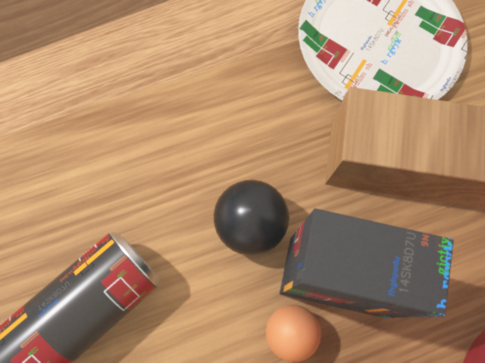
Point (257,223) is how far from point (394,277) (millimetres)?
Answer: 104 mm.
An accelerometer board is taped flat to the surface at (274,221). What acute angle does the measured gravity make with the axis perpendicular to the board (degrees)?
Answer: 37°.
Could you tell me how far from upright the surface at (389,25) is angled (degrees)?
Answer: 90°.
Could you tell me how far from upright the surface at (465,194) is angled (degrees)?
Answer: 0°.
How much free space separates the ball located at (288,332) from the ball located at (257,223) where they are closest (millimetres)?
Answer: 41 mm.
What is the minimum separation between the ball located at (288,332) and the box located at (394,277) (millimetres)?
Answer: 6 mm.
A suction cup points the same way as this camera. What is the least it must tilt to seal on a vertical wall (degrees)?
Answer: 75°.
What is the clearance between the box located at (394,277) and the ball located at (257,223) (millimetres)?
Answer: 6 mm.
